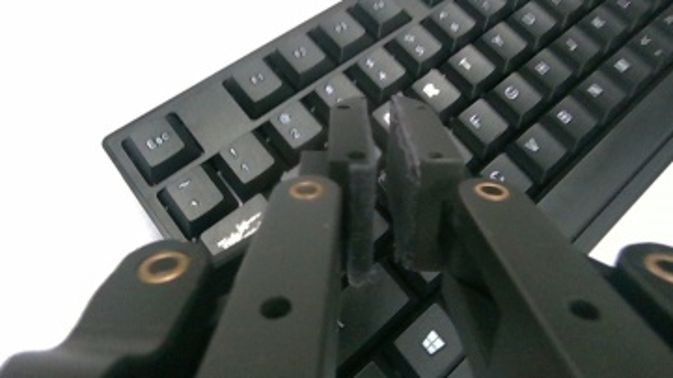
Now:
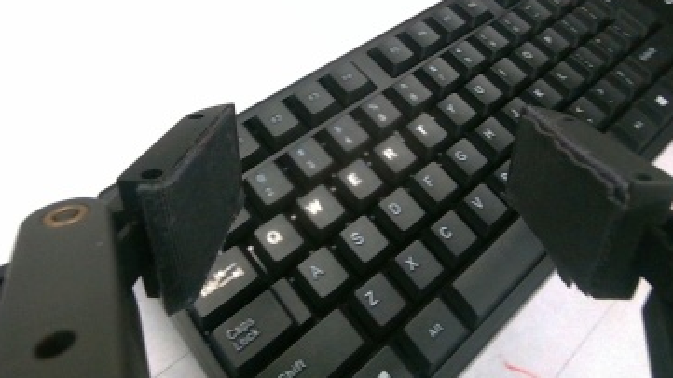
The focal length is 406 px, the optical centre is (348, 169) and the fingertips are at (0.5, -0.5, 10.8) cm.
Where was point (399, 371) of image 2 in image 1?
[449, 330]
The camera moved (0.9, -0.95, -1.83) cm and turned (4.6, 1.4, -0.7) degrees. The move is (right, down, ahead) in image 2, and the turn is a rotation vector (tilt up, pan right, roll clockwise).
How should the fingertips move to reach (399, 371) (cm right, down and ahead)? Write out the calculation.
Match in image 1: (449, 330)
Lens distortion: small
With the camera's turn undone = (449, 330) rotated by (-4.6, -1.4, 0.7) degrees = (440, 369)
Shift in x = 440 - 399 = 41 px
Pixels from centre = 440 - 348 = 92 px
Depth = (focal length * move right - pixels from centre * move ahead) / shift = (406 * 0.9 - 92 * (-1.83)) / 41 = (365.4 - (-168.36)) / 41 = 533.76 / 41 = 13.0 cm
Right of the camera = (x - centre x) * depth / focal length = (399 - 348) * 13.0 / 406 = 1.6 cm
Down from the camera = (y - centre y) * depth / focal length = (371 - 169) * 13.0 / 406 = 6.5 cm
From the fingertips = (right, down, depth) - fingertips = (1.6, 6.5, 13.0) - (0.5, -0.5, 10.8) = (1.1, 7.0, 2.2) cm
Would closing now pinch that exact spot? no
